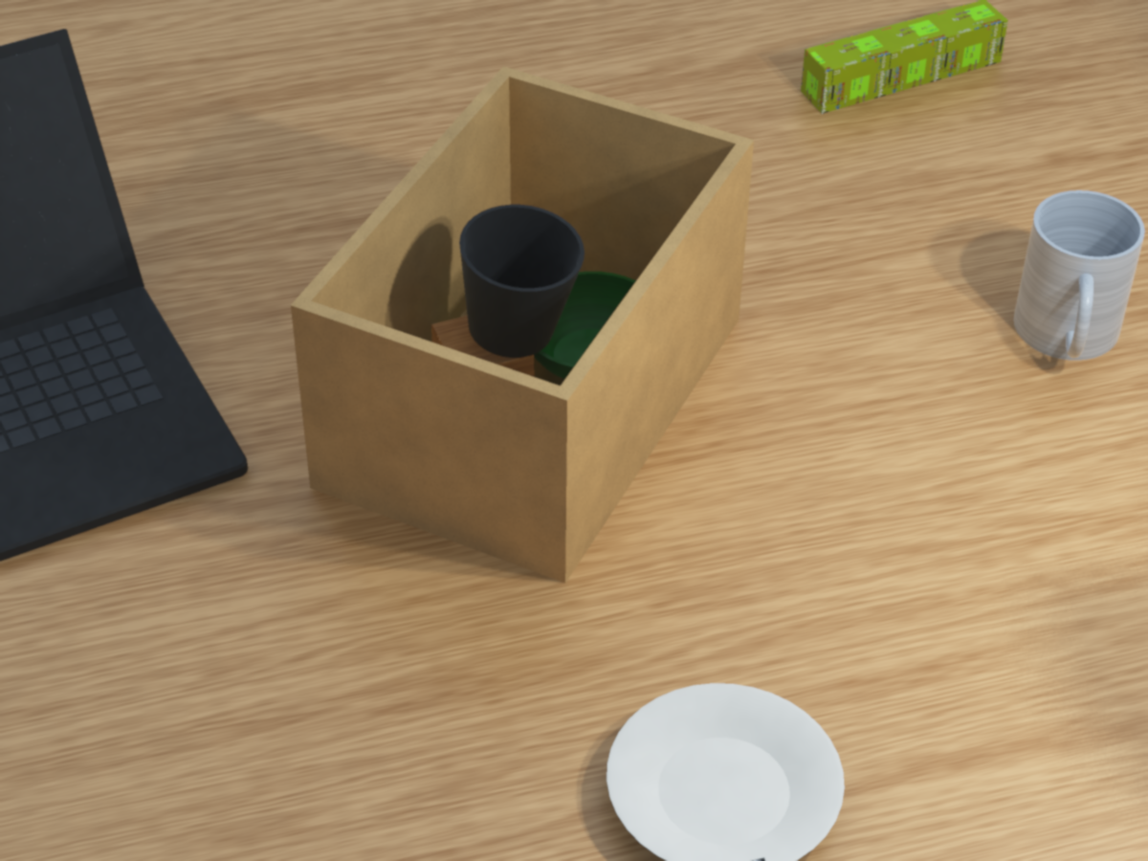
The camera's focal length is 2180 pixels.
The true width of the mug at <1074, 286> is 0.08 meters.
When the box at <903, 55> and the mug at <1074, 286> are compared by camera distance, the farther is the box.
The cup at <518, 262> has a width of 0.08 meters.
Along its longest axis, the mug at <1074, 286> measures 0.13 meters.
The vector from the box at <903, 55> to the plate at <725, 776> has a length of 0.75 meters.
